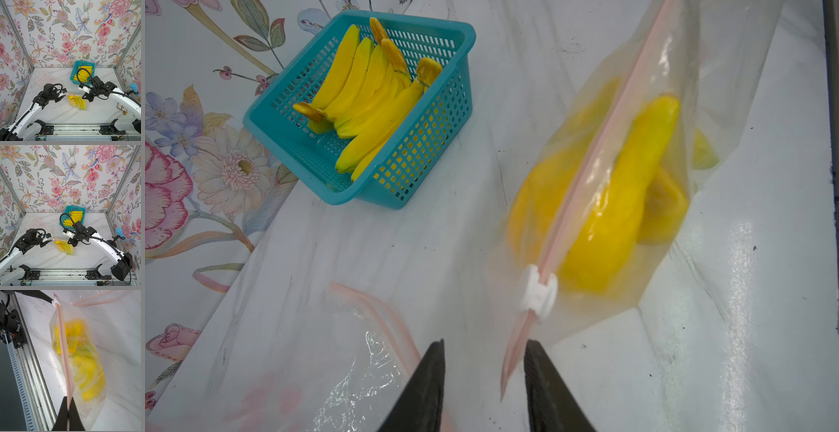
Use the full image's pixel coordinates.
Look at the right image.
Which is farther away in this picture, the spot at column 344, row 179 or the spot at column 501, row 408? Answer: the spot at column 344, row 179
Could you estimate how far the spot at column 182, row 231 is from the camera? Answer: 37.5 cm
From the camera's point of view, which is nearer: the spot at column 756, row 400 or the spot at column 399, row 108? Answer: the spot at column 756, row 400
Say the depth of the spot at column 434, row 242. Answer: 32.7 cm
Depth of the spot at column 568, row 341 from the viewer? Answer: 24.4 cm
